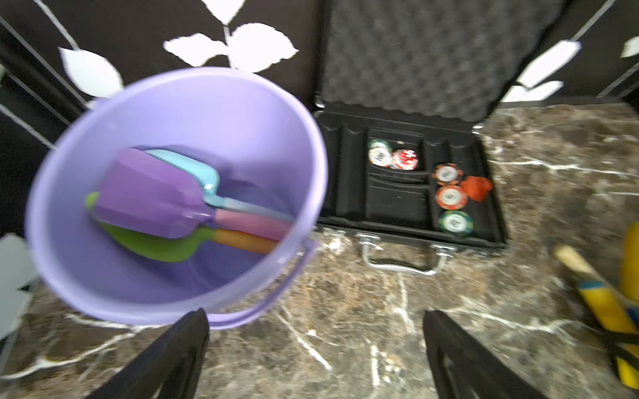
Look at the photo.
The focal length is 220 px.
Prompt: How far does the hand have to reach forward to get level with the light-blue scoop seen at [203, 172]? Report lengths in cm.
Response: ~17.3 centimetres

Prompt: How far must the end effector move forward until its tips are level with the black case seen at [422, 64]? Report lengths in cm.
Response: ~32.6 centimetres

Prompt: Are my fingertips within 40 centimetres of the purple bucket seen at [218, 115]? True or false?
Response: true

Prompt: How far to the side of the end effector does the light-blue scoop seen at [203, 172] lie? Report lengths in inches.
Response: 4.9 inches left

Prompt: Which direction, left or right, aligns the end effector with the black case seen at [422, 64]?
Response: right

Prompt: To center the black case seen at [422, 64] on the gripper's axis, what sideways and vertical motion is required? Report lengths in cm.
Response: 16.7 centimetres right and 9.9 centimetres up

